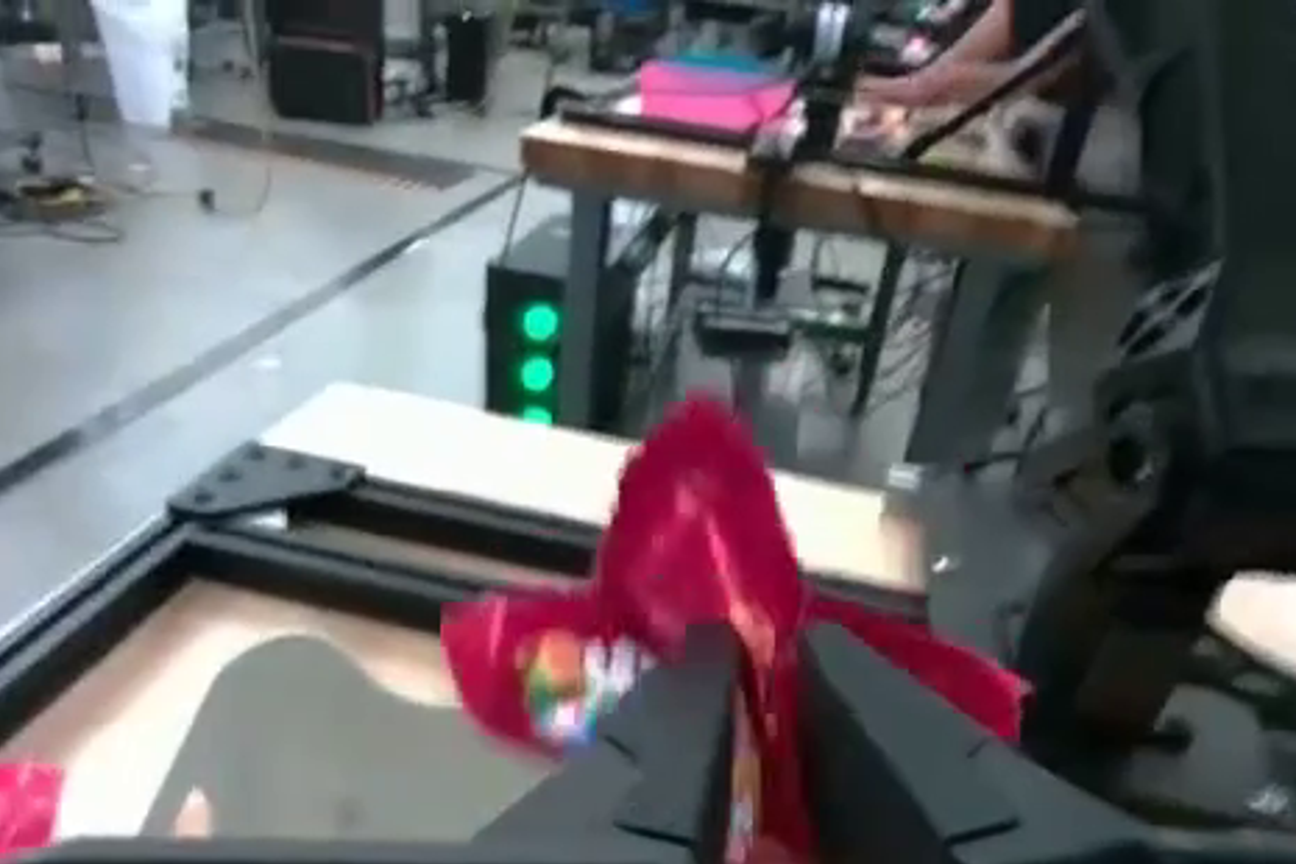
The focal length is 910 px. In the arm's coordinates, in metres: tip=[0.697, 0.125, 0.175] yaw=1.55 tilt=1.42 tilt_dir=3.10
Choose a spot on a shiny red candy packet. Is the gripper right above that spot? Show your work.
Shiny red candy packet: at (692, 558)
Going straight down, the gripper lands at: (774, 666)
Gap right in the image ~ -0.011 m
Gap up in the image ~ 0.006 m
Image right, in the arm's axes = (cos(yaw), sin(yaw)) = (cos(1.55), sin(1.55)) = (0.021, 1.000)
Image up, in the arm's axes = (-sin(yaw), cos(yaw)) = (-1.000, 0.021)
Move = gap right * image right + gap up * image up = -0.011 * (0.021, 1.000) + 0.006 * (-1.000, 0.021) = (-0.006, -0.011) m
Goal = tip + move = (0.697, 0.125) + (-0.006, -0.011) = (0.691, 0.114) m
Length of the move = sqrt((-0.006)**2 + (-0.011)**2) = 0.013 m
Lined up (within 0.02 m)? 0.013 < 0.02, so yes
